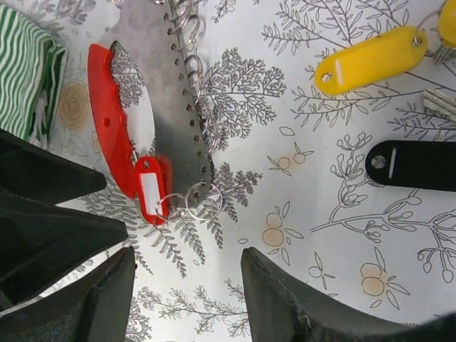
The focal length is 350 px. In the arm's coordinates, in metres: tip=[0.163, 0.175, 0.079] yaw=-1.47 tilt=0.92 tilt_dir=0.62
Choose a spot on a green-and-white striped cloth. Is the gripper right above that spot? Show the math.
Green-and-white striped cloth: at (3, 62)
Spot straight below the gripper: (256, 231)
Gap right in the image ≈ -0.240 m
Gap up in the image ≈ 0.137 m
Image right, in the arm's axes = (cos(yaw), sin(yaw)) = (cos(-1.47), sin(-1.47)) = (0.101, -0.995)
Image up, in the arm's axes = (-sin(yaw), cos(yaw)) = (0.995, 0.101)
Move = gap right × image right + gap up × image up = -0.240 × (0.101, -0.995) + 0.137 × (0.995, 0.101) = (0.112, 0.253) m
Target = tip + move = (0.163, 0.175) + (0.112, 0.253) = (0.275, 0.428) m
Length of the move = √(0.112² + 0.253²) = 0.277 m
Lined up (within 0.02 m)? 0.277 ≥ 0.02, so no
